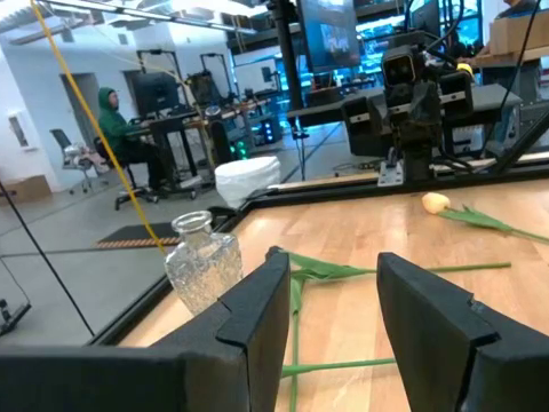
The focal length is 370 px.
Determine the distance from the spot at pixel (182, 308) to the spot at pixel (312, 110).
a) 7.0 feet
b) 1.5 feet
c) 3.3 feet
d) 0.7 feet

c

Do you think the spot at pixel (324, 381) or the spot at pixel (37, 150) is closer to the camera?
a) the spot at pixel (37, 150)
b) the spot at pixel (324, 381)

b

Taking the spot at pixel (182, 308) as the closer one, how much farther is the spot at pixel (25, 46)?
a) 16.0 feet
b) 7.2 feet
c) 23.8 feet
d) 10.7 feet

a

